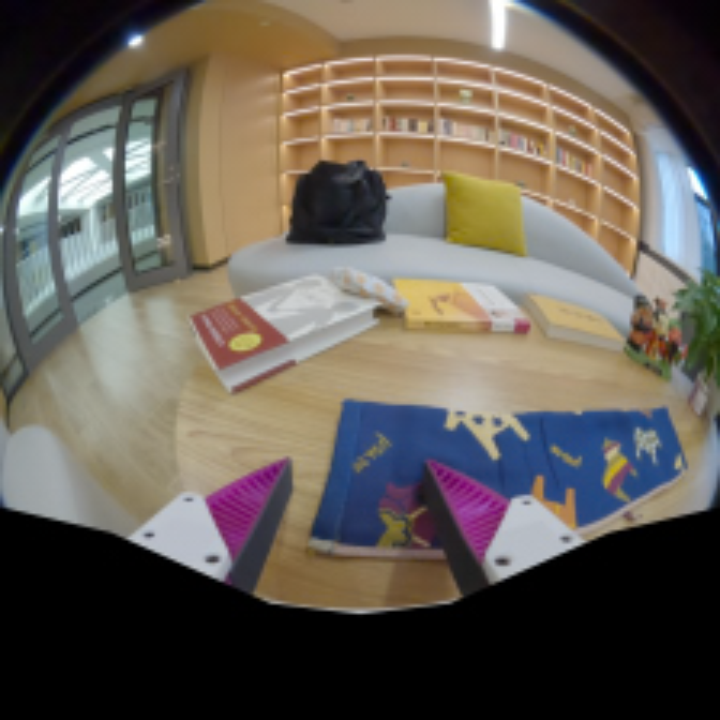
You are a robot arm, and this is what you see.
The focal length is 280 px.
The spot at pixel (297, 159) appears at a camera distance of 2536 mm.
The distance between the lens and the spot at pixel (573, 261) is 1085 mm.
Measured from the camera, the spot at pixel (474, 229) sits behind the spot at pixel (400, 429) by 858 mm.
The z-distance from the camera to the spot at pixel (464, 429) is 232 mm.
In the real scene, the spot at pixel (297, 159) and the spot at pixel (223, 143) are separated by 1121 mm, point to point.
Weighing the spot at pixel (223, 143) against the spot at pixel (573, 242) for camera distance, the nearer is the spot at pixel (573, 242).
